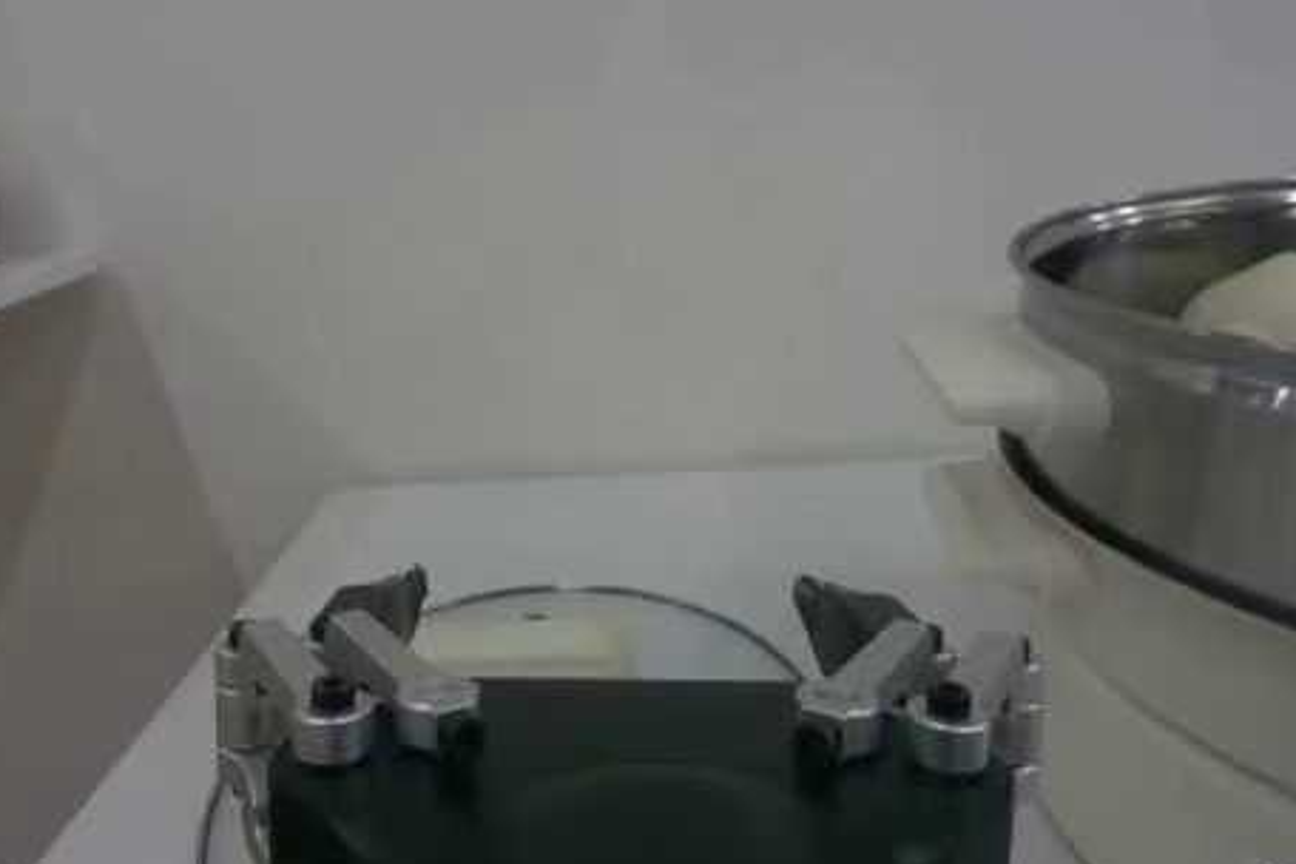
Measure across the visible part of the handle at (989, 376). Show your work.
Real size ≈ 5.2 cm
Edges: (925, 376), (1098, 376)
Apparent size = 1098 - 925 = 173 px
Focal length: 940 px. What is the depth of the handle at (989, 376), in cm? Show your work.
Depth = focal length · real size / apparent size = 940 · 5.2 / 173 = 28.3 cm
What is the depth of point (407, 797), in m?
0.134
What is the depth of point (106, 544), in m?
0.804
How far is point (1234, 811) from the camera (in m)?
0.268
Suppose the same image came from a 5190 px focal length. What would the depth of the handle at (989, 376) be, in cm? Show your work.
Depth = focal length · real size / apparent size = 5190 · 5.2 / 173 = 156.0 cm
